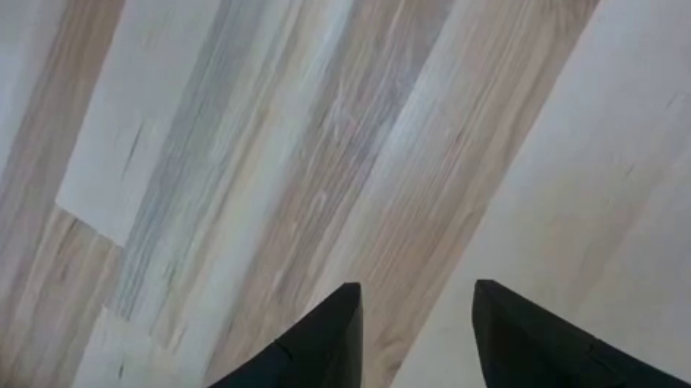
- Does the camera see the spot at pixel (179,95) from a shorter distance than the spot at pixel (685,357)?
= No
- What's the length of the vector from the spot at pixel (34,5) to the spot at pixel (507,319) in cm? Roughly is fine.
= 25
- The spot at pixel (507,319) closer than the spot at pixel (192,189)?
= Yes
